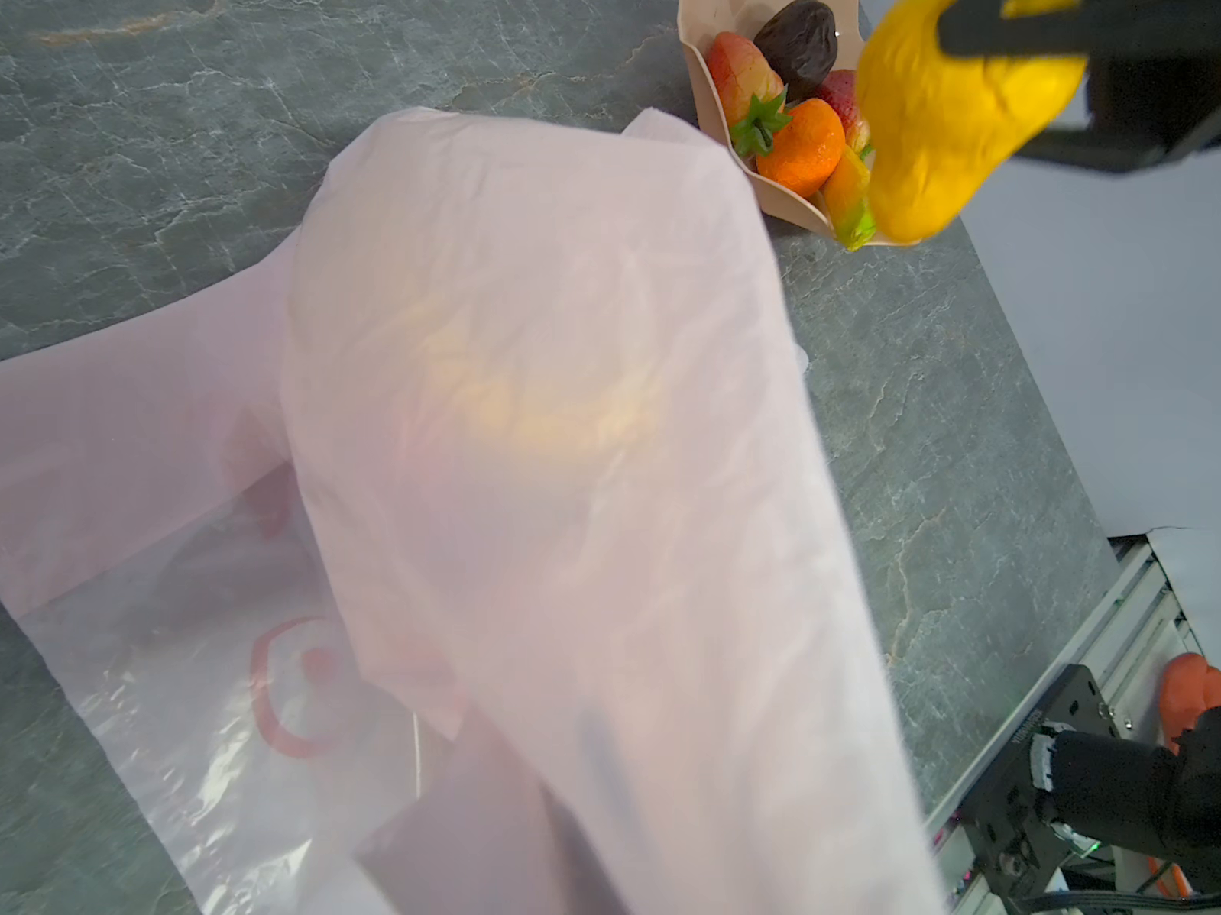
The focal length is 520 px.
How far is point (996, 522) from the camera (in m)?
0.430
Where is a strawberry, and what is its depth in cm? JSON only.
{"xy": [740, 73], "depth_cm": 35.0}
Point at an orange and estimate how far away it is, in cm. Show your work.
Pixel: (802, 146)
Endpoints: (781, 130), (835, 169)
Span in pixels = sqrt((835 - 781)^2 + (169 - 130)^2) = 67 px
Real span: about 4.6 cm
Depth = focal length * real span / span in pixels = 520 * 4.6 / 67 = 35.7 cm
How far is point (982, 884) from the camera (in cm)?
33.1
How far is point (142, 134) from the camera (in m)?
0.233
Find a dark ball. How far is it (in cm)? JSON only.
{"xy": [798, 43], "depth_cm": 37.2}
